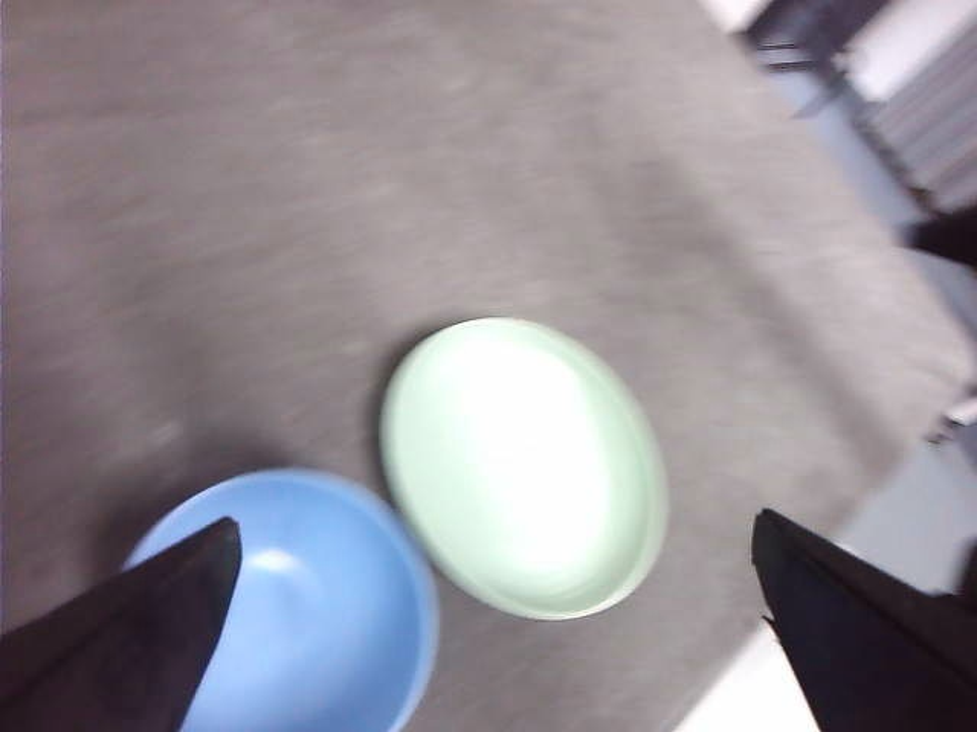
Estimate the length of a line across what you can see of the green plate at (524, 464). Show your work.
Actual size ≈ 20.1 cm
Edges: (441, 331), (611, 604)
Size in the image = sqrt((611 - 441)^2 + (604 - 331)^2) = 322 px
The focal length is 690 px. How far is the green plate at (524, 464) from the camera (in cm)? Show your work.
Distance = focal length * actual size / size in the image = 690 * 20.1 / 322 = 43.1 cm
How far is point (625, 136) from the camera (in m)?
0.703
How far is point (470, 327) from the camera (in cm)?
46.8
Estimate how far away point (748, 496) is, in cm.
55.6
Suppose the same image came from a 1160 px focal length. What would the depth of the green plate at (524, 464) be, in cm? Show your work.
Distance = focal length * actual size / size in the image = 1160 * 20.1 / 322 = 72.4 cm
